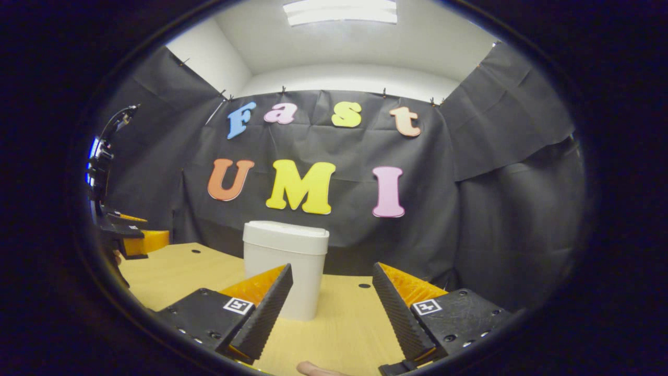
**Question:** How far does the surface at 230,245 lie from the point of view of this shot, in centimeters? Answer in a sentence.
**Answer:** From the lens, the surface at 230,245 is about 78.4 cm away.

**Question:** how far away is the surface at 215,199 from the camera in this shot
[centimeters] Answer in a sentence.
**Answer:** The estimated depth of the surface at 215,199 from the camera is 83.5 cm.

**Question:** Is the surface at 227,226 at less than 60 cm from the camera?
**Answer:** Nope

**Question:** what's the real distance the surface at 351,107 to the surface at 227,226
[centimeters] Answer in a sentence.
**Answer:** The surface at 351,107 and the surface at 227,226 sit about 115.5 cm from each other.

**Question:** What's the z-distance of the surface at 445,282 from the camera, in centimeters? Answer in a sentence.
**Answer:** The camera is separated from the surface at 445,282 by 69.4 cm.

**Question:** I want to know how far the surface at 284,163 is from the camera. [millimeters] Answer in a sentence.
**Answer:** Seen from the camera, the surface at 284,163 lies at a depth of 905 mm.

